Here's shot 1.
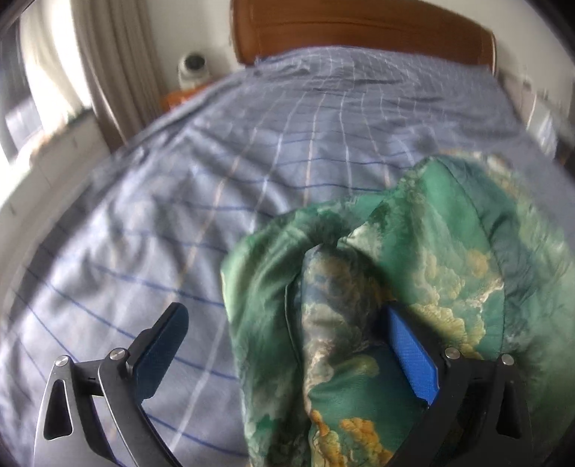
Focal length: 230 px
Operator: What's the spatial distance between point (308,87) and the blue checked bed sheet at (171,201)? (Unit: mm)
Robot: 548 mm
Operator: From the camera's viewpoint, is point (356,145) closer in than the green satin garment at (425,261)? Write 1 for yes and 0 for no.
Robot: 0
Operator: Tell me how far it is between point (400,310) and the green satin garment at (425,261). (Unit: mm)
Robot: 31 mm
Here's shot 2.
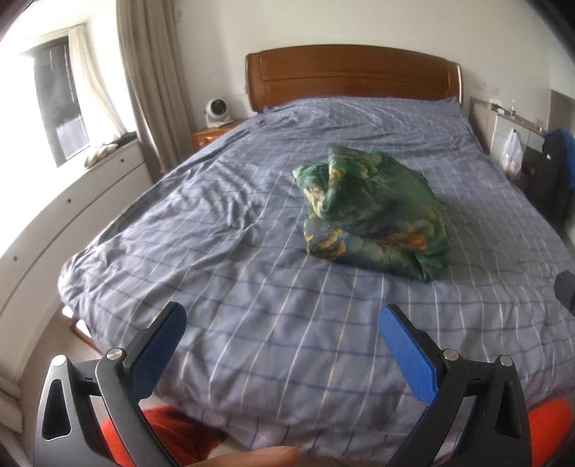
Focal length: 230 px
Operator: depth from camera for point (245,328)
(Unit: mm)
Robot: 315 mm
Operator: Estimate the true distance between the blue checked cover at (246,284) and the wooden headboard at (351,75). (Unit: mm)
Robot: 1792 mm
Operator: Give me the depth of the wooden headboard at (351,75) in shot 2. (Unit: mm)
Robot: 1447 mm
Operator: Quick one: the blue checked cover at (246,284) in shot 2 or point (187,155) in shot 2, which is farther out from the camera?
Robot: point (187,155) in shot 2
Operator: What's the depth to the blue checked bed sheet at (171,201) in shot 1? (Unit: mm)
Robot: 245 mm
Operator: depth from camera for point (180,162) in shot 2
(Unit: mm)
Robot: 2013 mm
